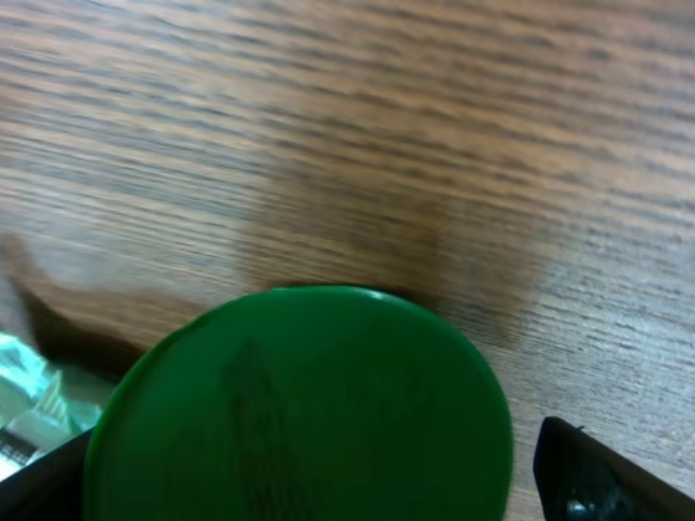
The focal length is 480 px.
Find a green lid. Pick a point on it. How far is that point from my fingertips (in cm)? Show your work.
Where the fingertips would meet: at (337, 438), depth: about 9.5 cm
Green lid: at (308, 414), depth: about 7.6 cm
Forward = object depth - fingertip depth = 7.6 - 9.5 = -1.9 cm
Right of the fingertips: about -0.5 cm
Down from the fingertips: about -1.1 cm
Total distance = sqrt(forward^2 + right^2 + down^2) = sqrt((-1.9)^2 + (-0.5)^2 + (-1.1)^2) = 2.3 cm
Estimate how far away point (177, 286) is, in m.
0.114
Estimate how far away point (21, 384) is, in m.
0.112
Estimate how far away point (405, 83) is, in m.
0.079
